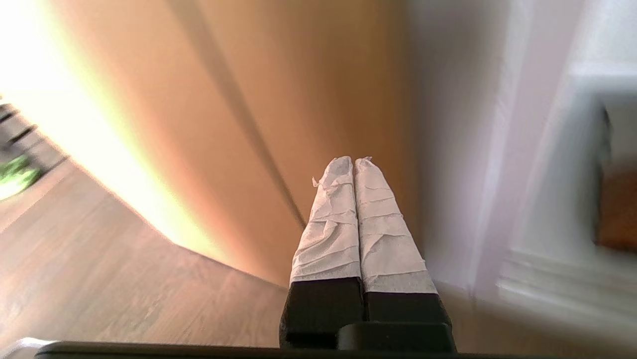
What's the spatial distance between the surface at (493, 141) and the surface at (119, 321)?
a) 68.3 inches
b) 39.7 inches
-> b
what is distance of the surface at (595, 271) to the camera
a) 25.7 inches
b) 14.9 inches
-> a
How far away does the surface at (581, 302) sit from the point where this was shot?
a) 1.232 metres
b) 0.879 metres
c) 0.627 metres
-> c
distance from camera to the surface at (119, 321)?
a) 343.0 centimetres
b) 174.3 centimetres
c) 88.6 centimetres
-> c
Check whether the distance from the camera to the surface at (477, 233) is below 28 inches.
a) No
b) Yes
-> b
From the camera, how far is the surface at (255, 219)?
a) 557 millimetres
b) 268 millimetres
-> a
